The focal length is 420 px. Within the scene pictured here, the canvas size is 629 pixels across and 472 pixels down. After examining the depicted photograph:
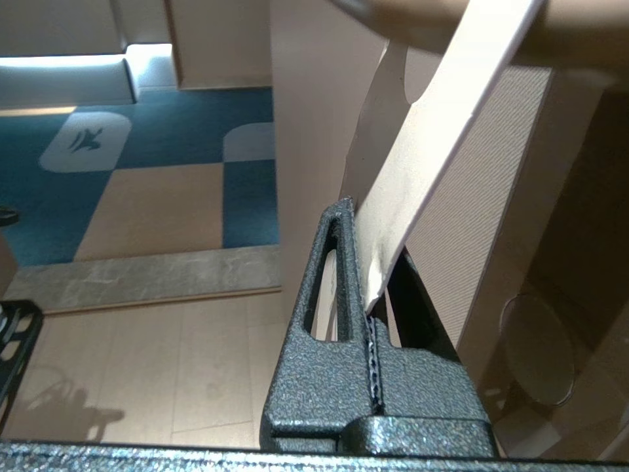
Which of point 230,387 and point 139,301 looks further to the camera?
point 139,301

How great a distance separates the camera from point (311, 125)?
56.5 centimetres

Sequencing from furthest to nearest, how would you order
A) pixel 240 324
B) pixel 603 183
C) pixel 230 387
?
pixel 240 324, pixel 230 387, pixel 603 183

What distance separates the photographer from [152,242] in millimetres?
1614

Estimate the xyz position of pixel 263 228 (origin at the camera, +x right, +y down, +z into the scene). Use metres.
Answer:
(-0.205, -0.031, 1.694)

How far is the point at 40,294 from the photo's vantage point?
1379 mm

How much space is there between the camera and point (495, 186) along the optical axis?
0.187 meters

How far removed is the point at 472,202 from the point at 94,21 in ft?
9.540

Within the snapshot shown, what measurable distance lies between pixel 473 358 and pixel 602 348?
0.231 ft

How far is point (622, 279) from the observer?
0.105 meters

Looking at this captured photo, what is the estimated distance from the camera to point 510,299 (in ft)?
0.492

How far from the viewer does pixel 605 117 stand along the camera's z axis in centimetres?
10.4

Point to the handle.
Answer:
[580,25]

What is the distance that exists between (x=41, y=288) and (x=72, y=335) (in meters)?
0.257

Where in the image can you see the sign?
(430, 151)

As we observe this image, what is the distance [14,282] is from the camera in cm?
142.5

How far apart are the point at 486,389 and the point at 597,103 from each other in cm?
11.7

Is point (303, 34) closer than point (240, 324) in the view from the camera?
Yes

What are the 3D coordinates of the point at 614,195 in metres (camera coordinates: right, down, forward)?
(0.074, -0.010, 0.104)
